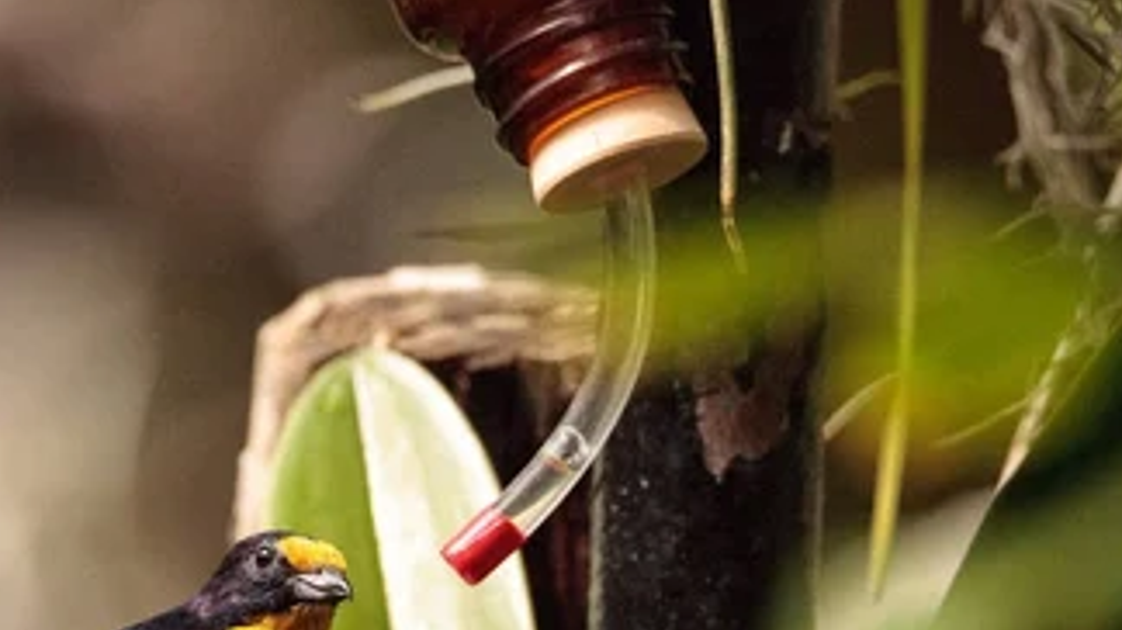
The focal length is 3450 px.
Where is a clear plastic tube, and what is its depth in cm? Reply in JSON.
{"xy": [590, 396], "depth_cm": 61.1}
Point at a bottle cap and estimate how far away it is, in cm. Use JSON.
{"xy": [618, 150], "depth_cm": 55.5}
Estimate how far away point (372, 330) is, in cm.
85.1
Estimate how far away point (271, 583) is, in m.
0.677
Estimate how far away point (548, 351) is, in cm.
83.6
